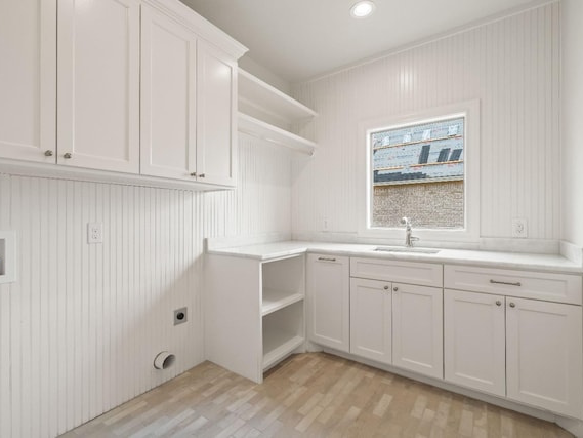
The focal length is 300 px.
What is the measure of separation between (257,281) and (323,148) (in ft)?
5.30

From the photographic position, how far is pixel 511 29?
2.14 metres

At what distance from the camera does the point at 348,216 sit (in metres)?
2.85

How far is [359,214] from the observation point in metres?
2.80

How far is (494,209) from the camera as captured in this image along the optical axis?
2216mm

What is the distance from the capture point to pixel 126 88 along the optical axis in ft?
4.67

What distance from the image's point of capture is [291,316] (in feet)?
8.47

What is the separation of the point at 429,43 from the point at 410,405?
267 cm

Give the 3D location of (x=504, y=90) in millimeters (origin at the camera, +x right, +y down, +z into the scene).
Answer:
(1530, -922, 2173)

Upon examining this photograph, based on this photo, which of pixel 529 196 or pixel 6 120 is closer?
pixel 6 120

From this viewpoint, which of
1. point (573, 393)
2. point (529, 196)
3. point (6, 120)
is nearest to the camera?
point (6, 120)

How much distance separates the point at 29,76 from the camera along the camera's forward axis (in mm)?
1102

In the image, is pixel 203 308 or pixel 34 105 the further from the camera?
pixel 203 308

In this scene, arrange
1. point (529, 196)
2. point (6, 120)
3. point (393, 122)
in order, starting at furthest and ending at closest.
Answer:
point (393, 122) > point (529, 196) > point (6, 120)

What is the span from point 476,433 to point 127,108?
95.8 inches

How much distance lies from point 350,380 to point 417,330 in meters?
0.57

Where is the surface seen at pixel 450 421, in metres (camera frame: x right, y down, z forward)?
(0.88, 1.12, 1.66)

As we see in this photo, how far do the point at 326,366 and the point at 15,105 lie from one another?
234 cm

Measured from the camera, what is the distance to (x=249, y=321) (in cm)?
203

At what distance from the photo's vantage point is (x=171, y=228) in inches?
80.5

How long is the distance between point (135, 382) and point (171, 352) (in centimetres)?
27

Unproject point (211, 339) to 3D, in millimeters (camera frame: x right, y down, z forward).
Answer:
(-617, 922, 2256)

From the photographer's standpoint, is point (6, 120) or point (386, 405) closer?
point (6, 120)
